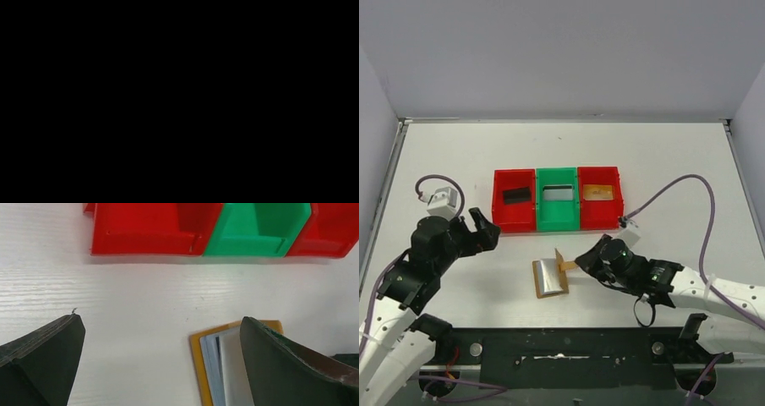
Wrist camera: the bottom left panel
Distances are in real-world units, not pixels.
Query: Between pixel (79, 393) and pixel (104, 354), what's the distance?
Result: About 1.6 inches
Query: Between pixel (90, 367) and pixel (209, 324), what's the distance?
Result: About 5.6 inches
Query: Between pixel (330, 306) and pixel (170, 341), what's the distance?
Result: About 10.7 inches
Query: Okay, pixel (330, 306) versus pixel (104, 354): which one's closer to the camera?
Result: Pixel (104, 354)
